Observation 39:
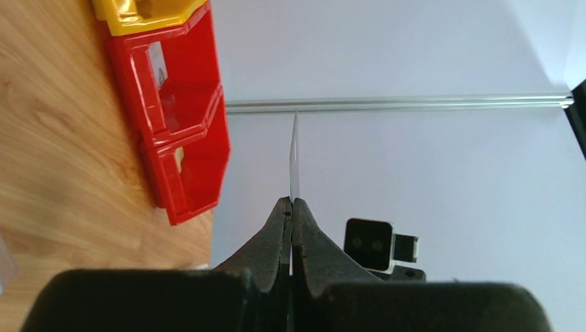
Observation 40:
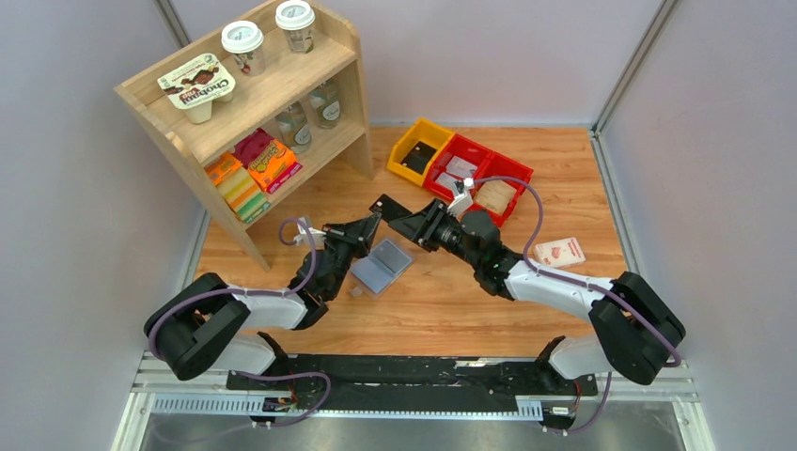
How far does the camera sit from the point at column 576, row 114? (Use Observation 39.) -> I'd estimate 233.0cm.
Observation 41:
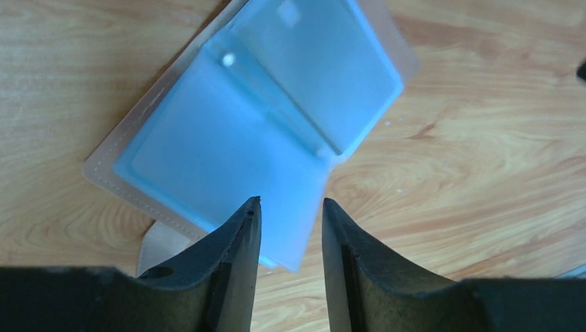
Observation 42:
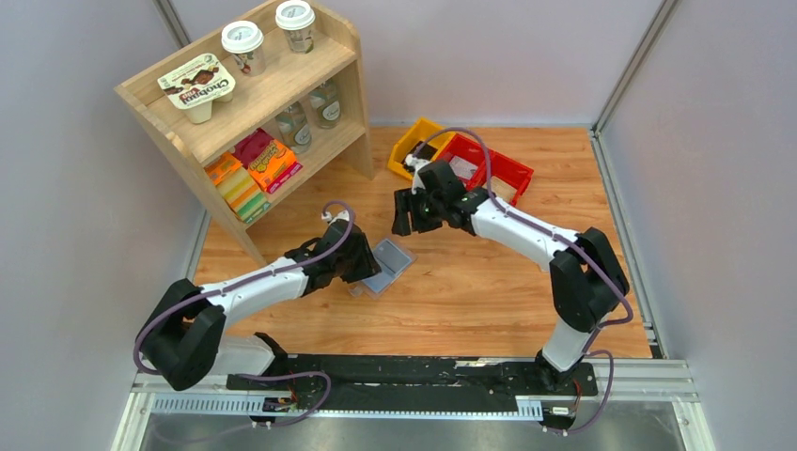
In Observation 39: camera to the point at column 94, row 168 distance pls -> 32.4cm or so.
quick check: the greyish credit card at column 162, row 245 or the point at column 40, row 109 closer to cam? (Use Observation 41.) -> It's the point at column 40, row 109.
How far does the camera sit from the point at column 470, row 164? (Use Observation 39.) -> 88.4cm or so.
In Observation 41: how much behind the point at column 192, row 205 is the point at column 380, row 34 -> The point at column 380, row 34 sits 3.4cm further back.
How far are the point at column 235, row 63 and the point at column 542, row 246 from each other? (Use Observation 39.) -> Estimated: 82.4cm.
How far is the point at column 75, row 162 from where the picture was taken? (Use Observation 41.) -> Estimated at 14.5cm.
